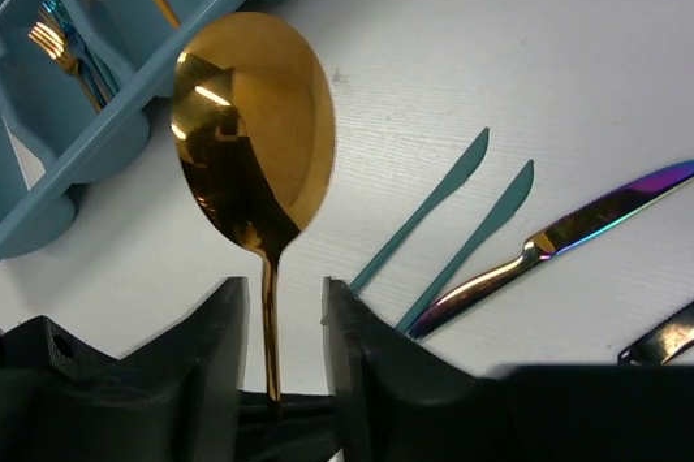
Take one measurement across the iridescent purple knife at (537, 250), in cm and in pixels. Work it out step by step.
Physical size ≈ 19.9 cm
Endpoints: (413, 324), (693, 160)
Size in the image = √((693 − 413)² + (324 − 160)²) = 324 px
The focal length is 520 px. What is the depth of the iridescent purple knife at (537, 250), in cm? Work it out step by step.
Distance from the camera = focal length × physical size ÷ size in the image = 520 × 19.9 ÷ 324 = 31.9 cm
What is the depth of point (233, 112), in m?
0.121
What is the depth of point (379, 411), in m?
0.056
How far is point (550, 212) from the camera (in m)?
0.338
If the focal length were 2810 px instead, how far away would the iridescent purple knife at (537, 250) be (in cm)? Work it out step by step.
Distance from the camera = focal length × physical size ÷ size in the image = 2810 × 19.9 ÷ 324 = 172.6 cm
